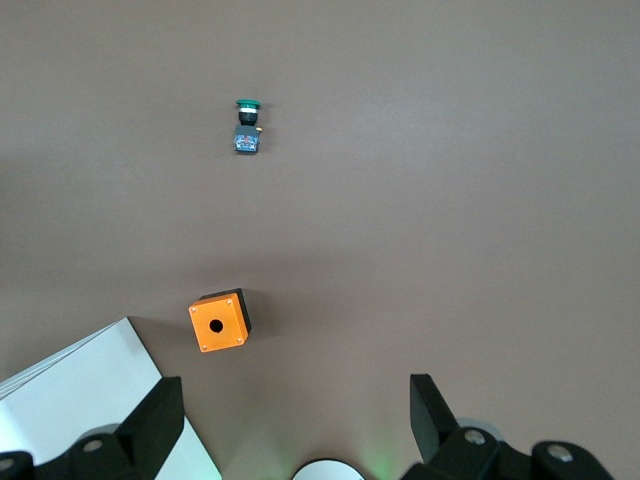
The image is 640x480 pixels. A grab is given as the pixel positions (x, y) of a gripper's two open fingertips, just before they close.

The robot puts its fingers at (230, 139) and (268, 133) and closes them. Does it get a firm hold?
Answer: Yes

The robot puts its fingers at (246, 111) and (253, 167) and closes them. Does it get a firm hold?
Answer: No

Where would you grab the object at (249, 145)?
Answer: [[231, 137], [266, 142]]

